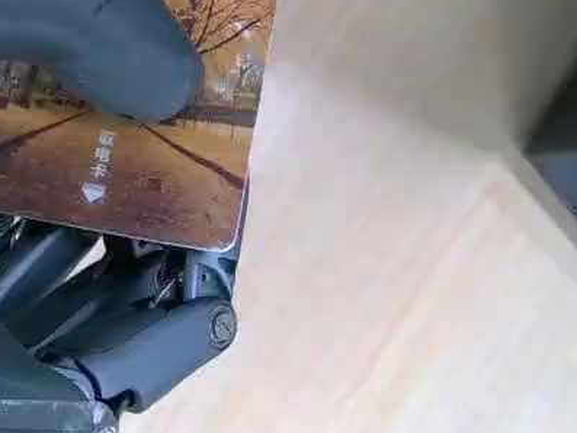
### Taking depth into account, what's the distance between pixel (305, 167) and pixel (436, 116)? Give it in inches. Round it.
Estimated: 3 in.

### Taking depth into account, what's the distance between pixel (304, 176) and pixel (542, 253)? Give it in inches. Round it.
Estimated: 6 in.

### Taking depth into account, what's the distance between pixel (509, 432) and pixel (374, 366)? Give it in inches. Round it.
Estimated: 5 in.

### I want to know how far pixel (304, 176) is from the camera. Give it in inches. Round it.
The depth is 10 in.

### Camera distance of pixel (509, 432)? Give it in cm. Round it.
The depth is 38 cm.

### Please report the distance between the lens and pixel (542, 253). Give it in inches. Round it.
I'd estimate 14 in.

